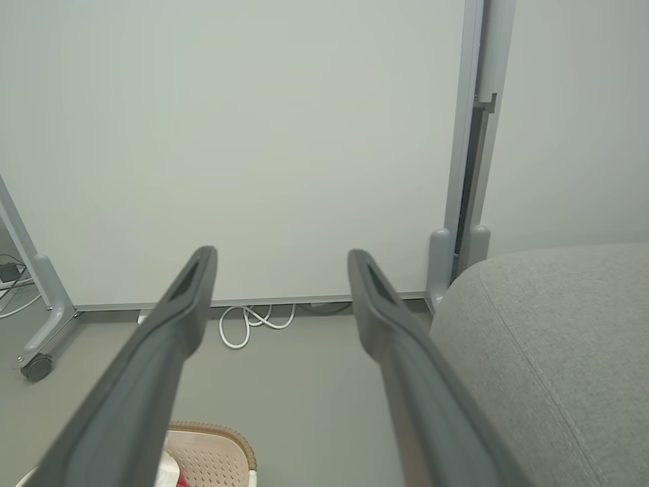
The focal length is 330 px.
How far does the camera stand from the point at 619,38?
0.561 meters

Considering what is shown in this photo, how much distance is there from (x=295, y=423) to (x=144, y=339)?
62.9 centimetres

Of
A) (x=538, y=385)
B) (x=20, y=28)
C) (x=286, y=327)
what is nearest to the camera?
(x=538, y=385)

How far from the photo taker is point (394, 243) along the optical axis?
0.749 metres

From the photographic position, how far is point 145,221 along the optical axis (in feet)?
2.310

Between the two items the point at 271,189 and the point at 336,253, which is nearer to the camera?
the point at 271,189

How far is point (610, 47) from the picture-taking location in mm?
569

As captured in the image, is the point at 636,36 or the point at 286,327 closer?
the point at 636,36

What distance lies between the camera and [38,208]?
2.239ft

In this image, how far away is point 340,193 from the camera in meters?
0.688

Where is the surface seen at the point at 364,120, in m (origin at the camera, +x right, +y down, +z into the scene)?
(0.071, -0.228, 0.620)

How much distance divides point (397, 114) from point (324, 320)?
512 mm

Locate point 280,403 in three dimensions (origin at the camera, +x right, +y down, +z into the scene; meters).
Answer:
(-0.089, 0.318, 0.651)

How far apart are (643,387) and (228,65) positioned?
0.657 m

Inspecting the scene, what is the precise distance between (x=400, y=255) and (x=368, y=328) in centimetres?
69.4

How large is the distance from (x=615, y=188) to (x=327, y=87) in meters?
0.598

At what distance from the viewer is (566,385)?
0.273 metres

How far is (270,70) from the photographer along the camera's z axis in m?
0.573

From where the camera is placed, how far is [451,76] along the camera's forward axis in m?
0.591

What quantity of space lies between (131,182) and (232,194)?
22.1 cm

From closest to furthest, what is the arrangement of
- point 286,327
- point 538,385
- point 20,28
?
point 538,385
point 20,28
point 286,327

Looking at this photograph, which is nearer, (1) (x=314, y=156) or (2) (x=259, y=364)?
(1) (x=314, y=156)

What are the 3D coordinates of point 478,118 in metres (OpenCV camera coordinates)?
(0.278, -0.228, 0.632)
